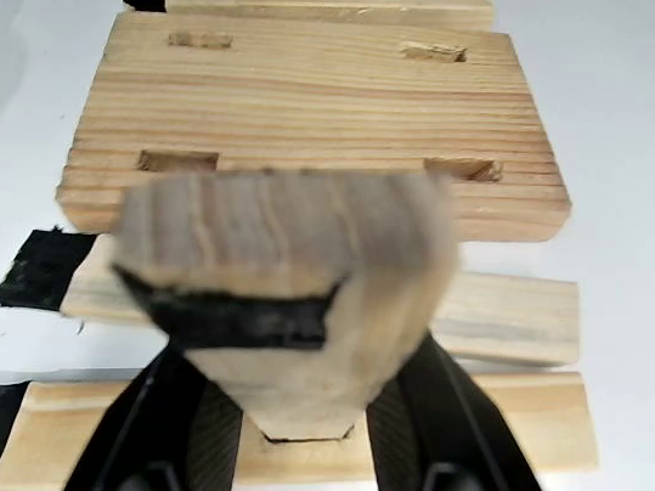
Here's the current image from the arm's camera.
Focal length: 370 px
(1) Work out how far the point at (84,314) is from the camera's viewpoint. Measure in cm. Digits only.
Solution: 14.1
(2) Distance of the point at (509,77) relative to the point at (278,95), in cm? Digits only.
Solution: 11.7
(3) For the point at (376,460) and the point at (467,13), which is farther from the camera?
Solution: point at (467,13)
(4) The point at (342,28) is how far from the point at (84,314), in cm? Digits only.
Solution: 18.9
